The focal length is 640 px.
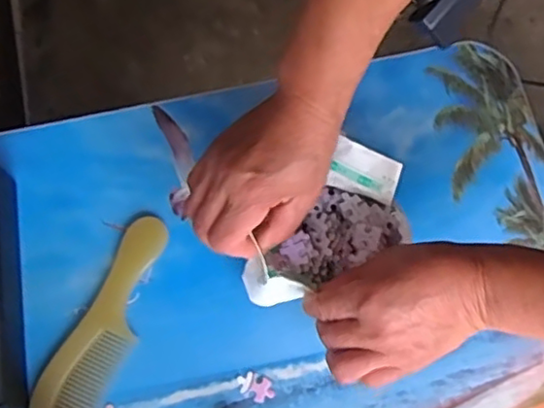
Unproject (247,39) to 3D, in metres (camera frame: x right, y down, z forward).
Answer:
(-0.043, -0.290, 1.129)

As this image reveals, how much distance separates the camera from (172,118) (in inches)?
22.00

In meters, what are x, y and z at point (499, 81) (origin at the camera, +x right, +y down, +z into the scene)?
(0.202, -0.109, 0.562)

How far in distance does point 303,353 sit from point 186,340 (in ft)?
0.300

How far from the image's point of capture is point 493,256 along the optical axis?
1.291 ft

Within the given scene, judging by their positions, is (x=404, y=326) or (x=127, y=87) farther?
(x=127, y=87)

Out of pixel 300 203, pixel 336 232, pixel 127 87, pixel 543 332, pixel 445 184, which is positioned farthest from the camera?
pixel 127 87

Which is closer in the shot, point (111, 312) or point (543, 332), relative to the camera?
point (543, 332)

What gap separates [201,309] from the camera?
50.7 cm

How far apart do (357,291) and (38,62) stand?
896 millimetres

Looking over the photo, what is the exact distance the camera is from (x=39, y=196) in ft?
1.736

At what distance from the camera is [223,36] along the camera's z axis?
1.133 metres

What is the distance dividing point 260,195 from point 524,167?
0.258 metres

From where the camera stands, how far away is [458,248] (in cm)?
40.9

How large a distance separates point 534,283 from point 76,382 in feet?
1.084

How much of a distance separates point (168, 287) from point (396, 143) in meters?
0.227

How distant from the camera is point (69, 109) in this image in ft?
3.563

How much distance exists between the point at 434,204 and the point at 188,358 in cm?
23.5

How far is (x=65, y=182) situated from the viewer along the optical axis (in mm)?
535

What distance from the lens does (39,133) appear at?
1.793 ft

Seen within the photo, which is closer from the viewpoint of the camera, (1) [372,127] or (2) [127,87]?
(1) [372,127]

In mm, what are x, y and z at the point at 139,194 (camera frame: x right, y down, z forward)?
(-110, -8, 532)

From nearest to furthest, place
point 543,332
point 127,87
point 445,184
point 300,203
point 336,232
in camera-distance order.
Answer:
1. point 543,332
2. point 300,203
3. point 336,232
4. point 445,184
5. point 127,87
